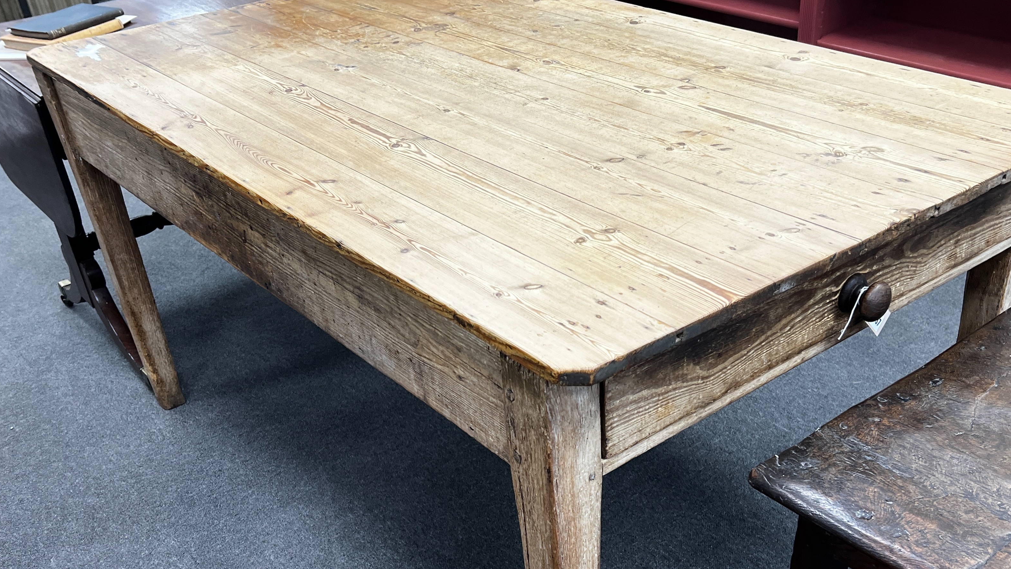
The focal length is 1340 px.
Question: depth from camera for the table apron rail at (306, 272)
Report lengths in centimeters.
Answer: 205.3 centimeters

